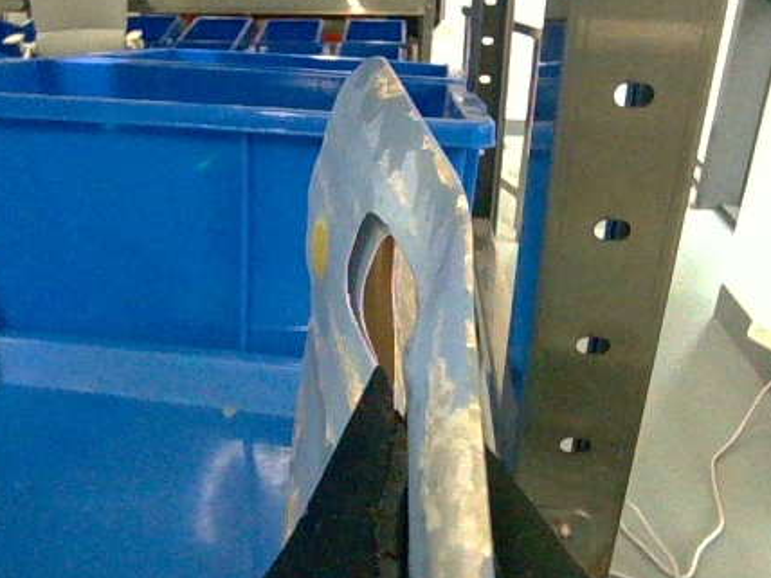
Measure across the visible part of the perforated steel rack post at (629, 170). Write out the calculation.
True size ≈ 4.9 cm
Edges: (551, 158), (690, 180)
Size in the image = √((690 - 551)² + (180 - 158)²) = 141 px
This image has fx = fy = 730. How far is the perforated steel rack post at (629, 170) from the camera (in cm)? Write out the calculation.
Distance from the camera = focal length × true size / size in the image = 730 × 4.9 / 141 = 25.4 cm
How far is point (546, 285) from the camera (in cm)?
27.5
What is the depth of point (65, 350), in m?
0.47
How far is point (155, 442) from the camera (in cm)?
41.4
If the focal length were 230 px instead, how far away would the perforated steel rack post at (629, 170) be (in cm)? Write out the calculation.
Distance from the camera = focal length × true size / size in the image = 230 × 4.9 / 141 = 8.0 cm
